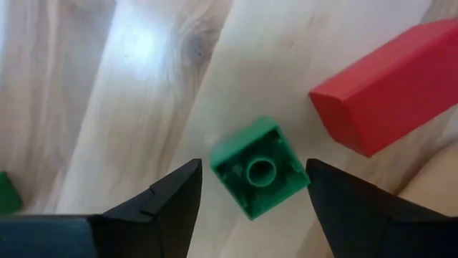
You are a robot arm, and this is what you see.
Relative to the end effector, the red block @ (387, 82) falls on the right.
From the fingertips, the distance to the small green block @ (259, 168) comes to 7 millimetres.
